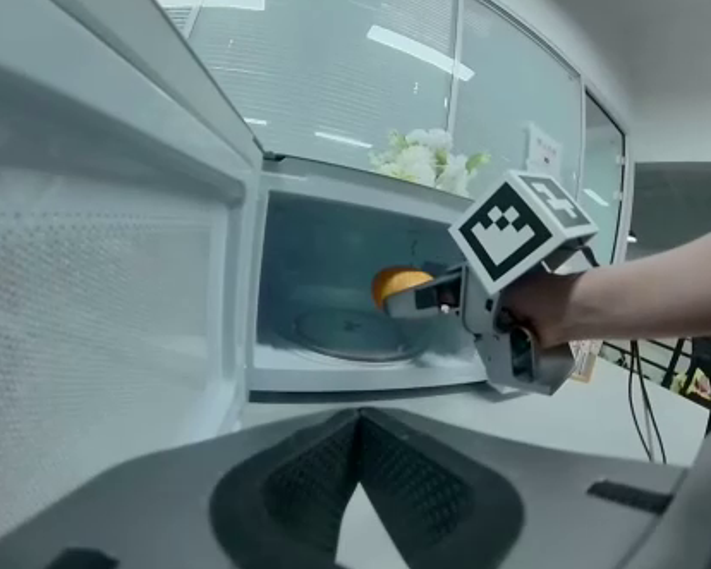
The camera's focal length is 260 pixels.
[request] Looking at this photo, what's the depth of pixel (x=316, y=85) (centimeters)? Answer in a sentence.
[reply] From the lens, pixel (x=316, y=85) is about 79.4 centimeters away.
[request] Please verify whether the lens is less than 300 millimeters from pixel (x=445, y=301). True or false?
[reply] True.
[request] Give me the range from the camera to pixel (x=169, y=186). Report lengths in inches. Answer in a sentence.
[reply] From the lens, pixel (x=169, y=186) is about 3.7 inches away.
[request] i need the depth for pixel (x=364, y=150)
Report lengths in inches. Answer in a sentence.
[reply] In this image, the depth of pixel (x=364, y=150) is roughly 35.5 inches.
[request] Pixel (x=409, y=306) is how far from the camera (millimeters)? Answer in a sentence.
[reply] In this image, the depth of pixel (x=409, y=306) is roughly 248 millimeters.
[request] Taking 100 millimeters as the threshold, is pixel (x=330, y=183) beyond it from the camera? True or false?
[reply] True.
